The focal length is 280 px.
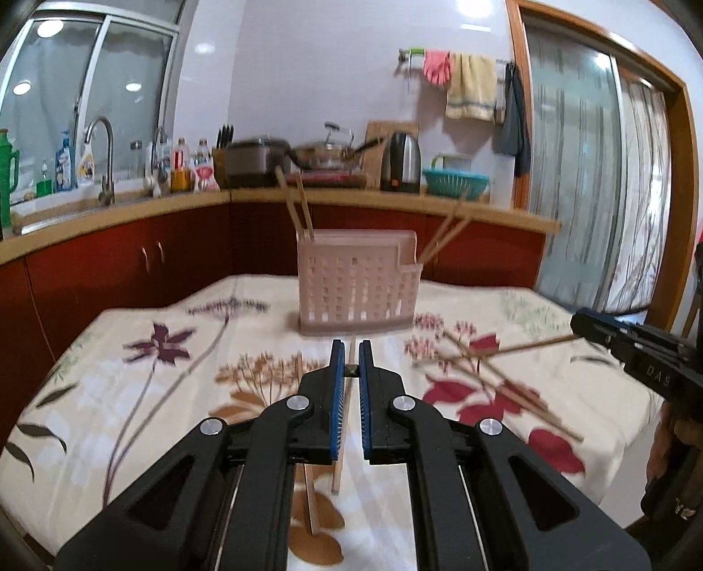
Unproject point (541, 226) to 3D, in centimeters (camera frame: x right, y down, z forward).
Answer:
(54.7, -16.8, 64.9)

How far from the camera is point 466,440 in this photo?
0.224 feet

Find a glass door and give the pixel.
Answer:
(577,170)

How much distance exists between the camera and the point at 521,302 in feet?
1.838

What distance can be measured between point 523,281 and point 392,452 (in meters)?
0.858

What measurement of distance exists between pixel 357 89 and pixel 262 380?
1433 millimetres

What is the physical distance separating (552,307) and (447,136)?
97.7 centimetres

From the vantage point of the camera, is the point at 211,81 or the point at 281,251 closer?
the point at 281,251

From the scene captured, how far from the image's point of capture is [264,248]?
988mm

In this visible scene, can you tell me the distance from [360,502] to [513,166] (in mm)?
1184

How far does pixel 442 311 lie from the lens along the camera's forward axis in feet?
1.665

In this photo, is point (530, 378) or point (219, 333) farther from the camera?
point (219, 333)

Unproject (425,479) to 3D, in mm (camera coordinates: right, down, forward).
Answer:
(17, 44, 50)

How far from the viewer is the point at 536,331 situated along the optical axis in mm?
437

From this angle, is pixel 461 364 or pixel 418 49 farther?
pixel 418 49

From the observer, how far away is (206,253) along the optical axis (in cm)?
89.3

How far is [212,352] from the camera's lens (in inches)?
13.67

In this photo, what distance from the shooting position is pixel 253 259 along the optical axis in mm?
1022

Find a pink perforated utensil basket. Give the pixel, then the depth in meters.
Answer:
(356, 287), 0.391 meters
